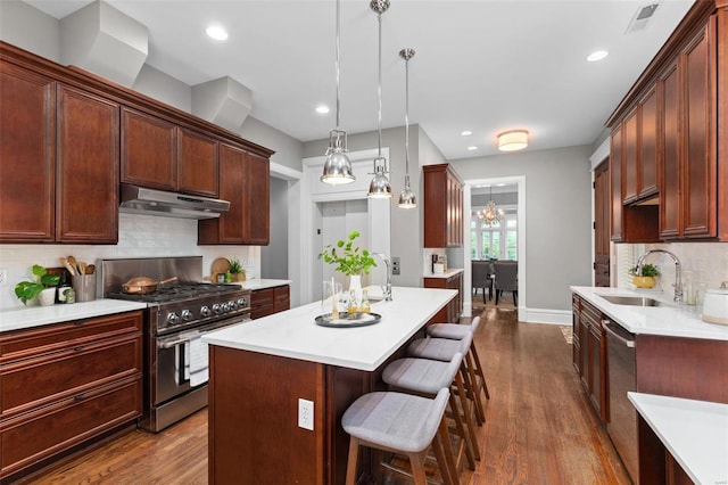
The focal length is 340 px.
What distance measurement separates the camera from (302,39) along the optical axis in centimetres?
274

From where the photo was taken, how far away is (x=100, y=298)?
2621mm

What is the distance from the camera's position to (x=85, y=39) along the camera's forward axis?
2.38 meters

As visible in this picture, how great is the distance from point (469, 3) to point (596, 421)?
10.6 feet

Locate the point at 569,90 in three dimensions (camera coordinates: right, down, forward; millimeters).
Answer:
(2216, -1639, 3639)

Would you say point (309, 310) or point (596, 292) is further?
point (596, 292)

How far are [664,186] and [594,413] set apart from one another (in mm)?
1849

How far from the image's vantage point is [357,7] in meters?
2.36

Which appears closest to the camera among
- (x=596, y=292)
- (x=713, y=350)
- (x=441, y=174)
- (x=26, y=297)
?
(x=713, y=350)

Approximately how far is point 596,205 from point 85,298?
20.9 ft

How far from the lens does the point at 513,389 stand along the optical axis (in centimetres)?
318

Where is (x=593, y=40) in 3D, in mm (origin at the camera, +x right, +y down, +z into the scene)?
(1860, -1639, 2736)

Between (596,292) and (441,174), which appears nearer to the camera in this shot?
(596,292)

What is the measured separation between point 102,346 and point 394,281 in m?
3.28

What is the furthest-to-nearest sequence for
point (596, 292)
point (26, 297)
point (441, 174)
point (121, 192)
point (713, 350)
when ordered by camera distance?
point (441, 174) > point (596, 292) > point (121, 192) > point (26, 297) > point (713, 350)

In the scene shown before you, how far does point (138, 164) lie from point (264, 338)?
6.56ft

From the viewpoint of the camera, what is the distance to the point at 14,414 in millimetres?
1838

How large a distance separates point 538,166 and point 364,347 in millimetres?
5671

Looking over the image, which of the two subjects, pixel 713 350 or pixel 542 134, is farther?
pixel 542 134

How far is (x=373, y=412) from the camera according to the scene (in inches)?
57.6

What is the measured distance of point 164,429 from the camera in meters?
2.49

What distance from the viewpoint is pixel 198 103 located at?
3.49m

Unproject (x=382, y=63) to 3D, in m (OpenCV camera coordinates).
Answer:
(0.17, -1.64, 3.08)
